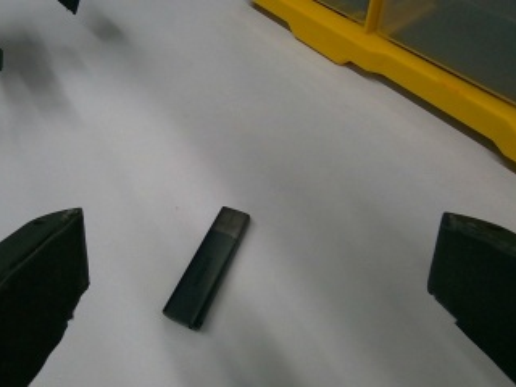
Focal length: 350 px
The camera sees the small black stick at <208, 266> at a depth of six inches.
